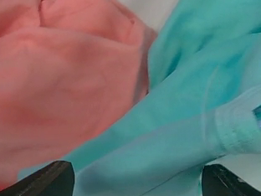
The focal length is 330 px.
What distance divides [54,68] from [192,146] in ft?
1.024

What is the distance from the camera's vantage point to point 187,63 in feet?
1.225

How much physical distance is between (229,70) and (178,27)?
86 mm

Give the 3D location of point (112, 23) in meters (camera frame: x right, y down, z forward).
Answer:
(-0.022, -0.093, 0.431)

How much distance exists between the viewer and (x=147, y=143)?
0.161 meters

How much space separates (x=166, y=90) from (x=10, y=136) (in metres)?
0.175

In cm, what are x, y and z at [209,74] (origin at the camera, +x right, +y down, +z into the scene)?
(8.7, -2.6, 36.1)

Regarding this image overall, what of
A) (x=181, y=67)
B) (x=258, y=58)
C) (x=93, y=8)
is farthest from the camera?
(x=93, y=8)

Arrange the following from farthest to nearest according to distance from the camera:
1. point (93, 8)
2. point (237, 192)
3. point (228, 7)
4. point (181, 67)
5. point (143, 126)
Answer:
point (93, 8)
point (228, 7)
point (181, 67)
point (143, 126)
point (237, 192)

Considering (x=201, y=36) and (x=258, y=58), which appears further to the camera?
(x=201, y=36)

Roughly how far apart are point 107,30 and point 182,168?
30.7cm

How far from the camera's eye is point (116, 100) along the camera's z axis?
1.326ft

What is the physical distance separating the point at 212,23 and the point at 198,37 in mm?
23

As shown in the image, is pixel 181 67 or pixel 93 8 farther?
pixel 93 8

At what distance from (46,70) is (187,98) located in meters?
0.187

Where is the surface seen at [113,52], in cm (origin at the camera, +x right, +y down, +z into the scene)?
(-2.0, -5.4, 40.4)

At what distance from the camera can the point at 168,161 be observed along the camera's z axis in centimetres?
15.3

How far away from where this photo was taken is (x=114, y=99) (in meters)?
0.405

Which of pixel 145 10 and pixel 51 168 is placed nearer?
pixel 51 168

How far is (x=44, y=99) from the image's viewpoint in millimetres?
413

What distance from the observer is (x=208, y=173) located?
133 mm

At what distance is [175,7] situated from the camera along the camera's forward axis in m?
0.439

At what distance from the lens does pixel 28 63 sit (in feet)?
1.408
